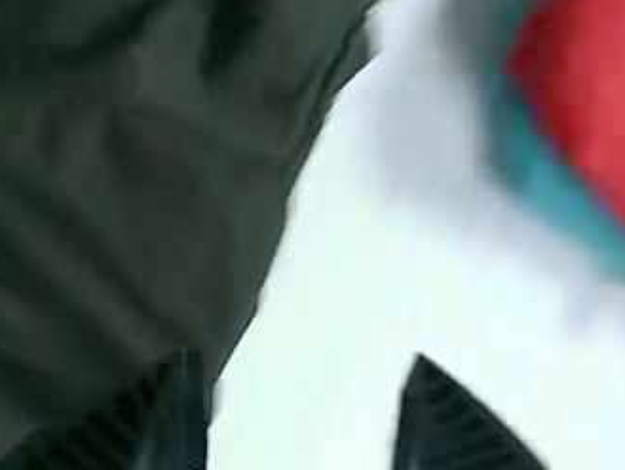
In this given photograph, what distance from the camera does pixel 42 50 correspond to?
0.225m

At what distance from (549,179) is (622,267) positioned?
0.046 meters

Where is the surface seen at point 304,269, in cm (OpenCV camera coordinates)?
(-0.2, 1.1, 26.4)

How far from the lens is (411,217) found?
274 millimetres

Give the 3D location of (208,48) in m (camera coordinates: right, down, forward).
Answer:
(-0.029, -0.052, 0.240)

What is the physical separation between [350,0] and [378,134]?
1.61 inches

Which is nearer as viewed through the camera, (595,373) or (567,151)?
(567,151)

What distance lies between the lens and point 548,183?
0.863 ft

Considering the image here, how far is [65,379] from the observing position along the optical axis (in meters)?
0.240

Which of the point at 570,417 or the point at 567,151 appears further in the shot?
the point at 570,417

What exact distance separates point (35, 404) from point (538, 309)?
16.4 centimetres

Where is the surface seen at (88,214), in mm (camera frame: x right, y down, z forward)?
(-64, -6, 239)

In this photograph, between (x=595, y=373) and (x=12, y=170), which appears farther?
(x=595, y=373)

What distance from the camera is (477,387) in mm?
284

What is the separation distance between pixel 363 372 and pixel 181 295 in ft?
0.211

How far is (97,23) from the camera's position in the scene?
227 mm

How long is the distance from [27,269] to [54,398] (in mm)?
38

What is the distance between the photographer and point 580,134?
0.780 ft

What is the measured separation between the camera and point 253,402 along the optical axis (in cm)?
26.1

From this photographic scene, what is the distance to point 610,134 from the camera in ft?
0.788
